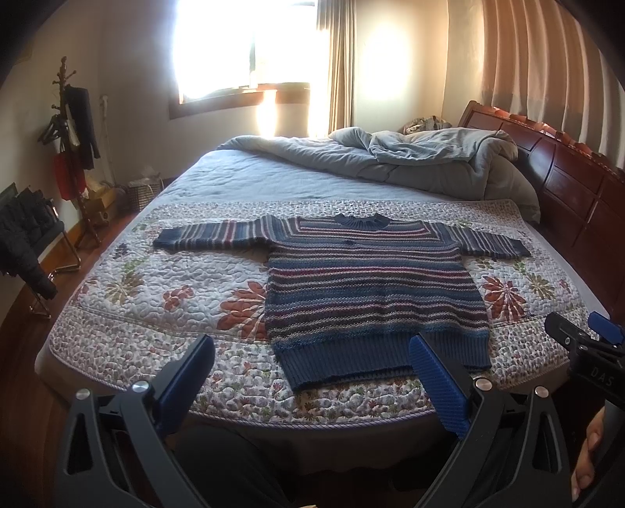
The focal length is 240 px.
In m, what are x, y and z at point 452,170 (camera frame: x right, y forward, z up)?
(0.664, 0.929, 0.448)

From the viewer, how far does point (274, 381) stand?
35.7 cm

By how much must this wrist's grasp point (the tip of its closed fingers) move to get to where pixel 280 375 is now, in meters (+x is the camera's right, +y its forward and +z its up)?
(-0.052, 0.237, -0.148)

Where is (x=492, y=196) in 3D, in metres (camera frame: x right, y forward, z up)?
(0.869, 0.879, 0.332)

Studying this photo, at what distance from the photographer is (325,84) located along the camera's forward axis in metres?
1.615

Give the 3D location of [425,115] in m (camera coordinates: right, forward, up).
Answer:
(1.144, 1.866, 1.516)

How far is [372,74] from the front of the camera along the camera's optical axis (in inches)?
62.90

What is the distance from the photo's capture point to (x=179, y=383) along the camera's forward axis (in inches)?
3.01

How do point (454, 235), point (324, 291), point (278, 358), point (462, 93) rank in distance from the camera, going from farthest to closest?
point (462, 93)
point (454, 235)
point (324, 291)
point (278, 358)

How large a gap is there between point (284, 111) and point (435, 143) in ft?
4.799

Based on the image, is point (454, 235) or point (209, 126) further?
point (209, 126)

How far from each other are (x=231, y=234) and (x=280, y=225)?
15.1 centimetres

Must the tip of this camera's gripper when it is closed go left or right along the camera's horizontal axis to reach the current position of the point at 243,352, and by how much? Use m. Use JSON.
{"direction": "left", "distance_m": 0.124}

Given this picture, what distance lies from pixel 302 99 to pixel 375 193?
1481 mm

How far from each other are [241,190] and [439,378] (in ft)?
3.598

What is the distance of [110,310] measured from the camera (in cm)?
41.4

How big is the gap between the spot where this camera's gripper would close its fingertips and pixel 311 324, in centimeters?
31.9

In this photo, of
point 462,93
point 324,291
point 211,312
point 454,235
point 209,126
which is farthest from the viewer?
point 209,126

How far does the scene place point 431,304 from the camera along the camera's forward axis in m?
0.471

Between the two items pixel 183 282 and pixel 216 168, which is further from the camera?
pixel 216 168

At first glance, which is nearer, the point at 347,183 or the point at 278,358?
the point at 278,358

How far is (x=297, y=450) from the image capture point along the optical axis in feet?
1.025

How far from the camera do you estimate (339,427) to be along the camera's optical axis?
1.009 feet

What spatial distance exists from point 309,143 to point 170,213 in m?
0.970

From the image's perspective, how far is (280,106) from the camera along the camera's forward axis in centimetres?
182.8

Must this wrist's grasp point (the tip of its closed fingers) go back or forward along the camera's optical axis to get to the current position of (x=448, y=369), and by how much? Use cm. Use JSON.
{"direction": "back", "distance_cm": 4.7}

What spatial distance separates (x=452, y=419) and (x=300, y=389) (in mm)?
321
